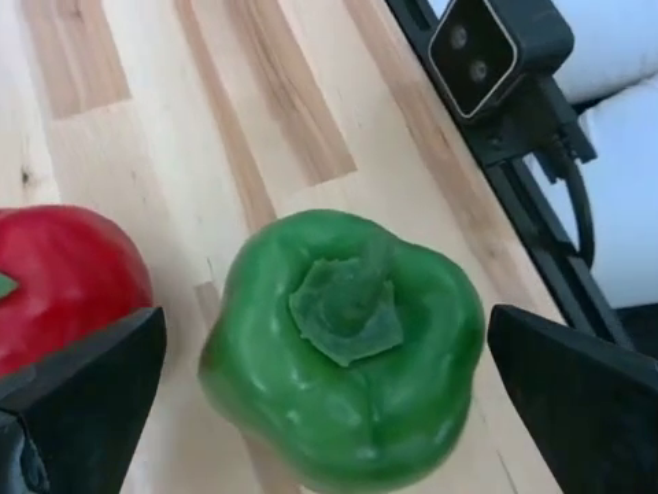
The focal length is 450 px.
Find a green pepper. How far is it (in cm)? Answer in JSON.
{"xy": [344, 342], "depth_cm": 10.8}
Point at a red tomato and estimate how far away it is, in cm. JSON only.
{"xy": [29, 305], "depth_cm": 12.2}
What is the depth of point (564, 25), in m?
0.166
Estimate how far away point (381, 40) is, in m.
0.227
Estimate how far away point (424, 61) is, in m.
0.221
